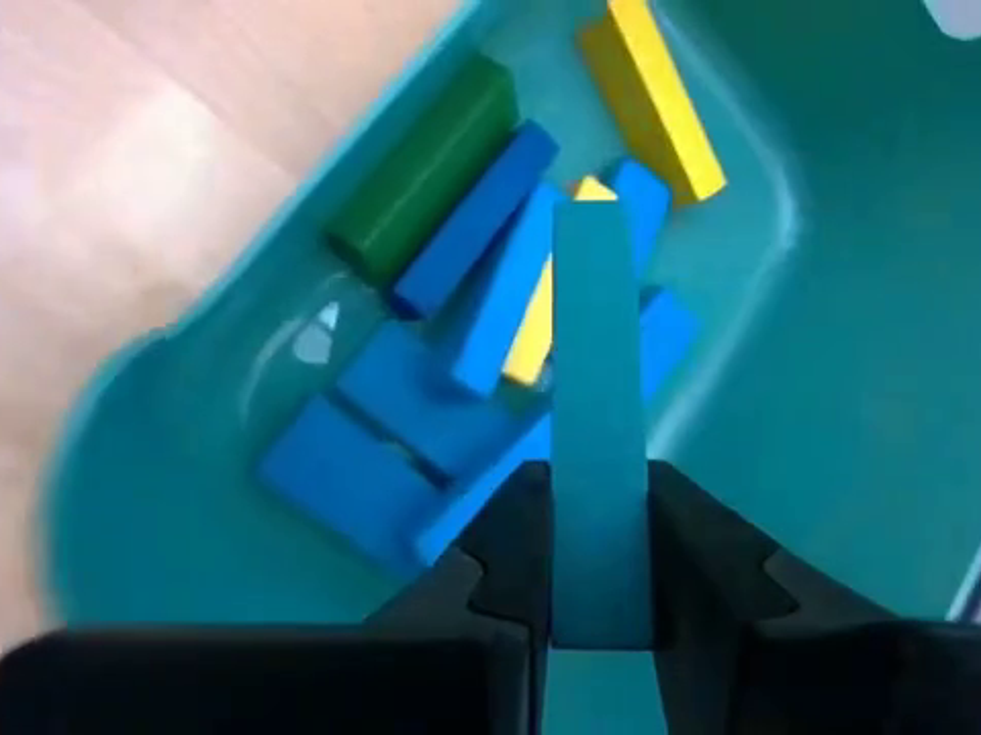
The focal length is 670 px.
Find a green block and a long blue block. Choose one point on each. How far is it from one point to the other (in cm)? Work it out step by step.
Green block: pixel (391, 215), depth: about 19.4 cm
Long blue block: pixel (436, 272), depth: about 20.6 cm
Offset across the image: about 1.9 cm
Depth offset = 20.6 - 19.4 = 1.2 cm
Straight-line distance = sqrt(offset across the image^2 + depth offset^2) = sqrt(1.9^2 + 1.2^2) = 2.2 cm
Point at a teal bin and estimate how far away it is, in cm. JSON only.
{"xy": [896, 266], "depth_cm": 25.0}
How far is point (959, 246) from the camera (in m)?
0.232
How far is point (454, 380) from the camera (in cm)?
20.0
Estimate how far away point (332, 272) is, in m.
0.212
